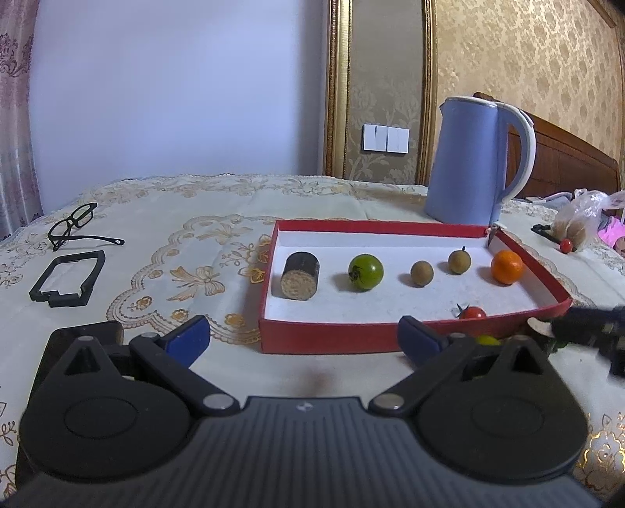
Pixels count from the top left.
Q1. What's the actual width across the green tomato at column 365, row 267, in meters? A rough figure will do. Reply in plain English.
A1. The green tomato at column 365, row 267 is roughly 0.03 metres across.

